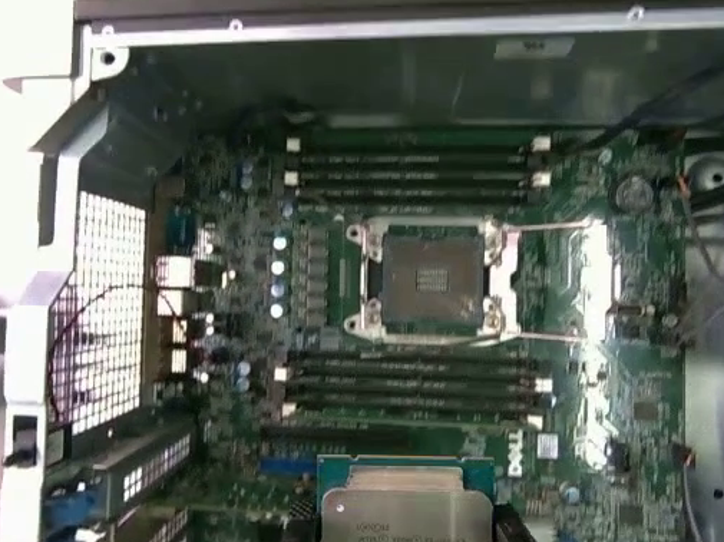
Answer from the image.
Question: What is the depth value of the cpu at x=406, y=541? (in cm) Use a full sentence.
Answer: In camera coordinates, the cpu at x=406, y=541 has a depth of 13.2 cm.

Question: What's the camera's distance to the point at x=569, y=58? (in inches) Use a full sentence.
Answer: The distance from the camera to the point at x=569, y=58 is 9.1 in.

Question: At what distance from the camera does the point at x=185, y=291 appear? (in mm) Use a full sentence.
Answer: The point at x=185, y=291 has a depth from the camera of 325 mm.

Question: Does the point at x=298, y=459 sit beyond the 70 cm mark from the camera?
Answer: No

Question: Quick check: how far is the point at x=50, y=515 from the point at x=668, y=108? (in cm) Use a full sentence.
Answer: Between the point at x=50, y=515 and the point at x=668, y=108, the distance is 34.4 cm.

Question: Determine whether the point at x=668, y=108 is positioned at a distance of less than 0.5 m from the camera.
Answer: Yes

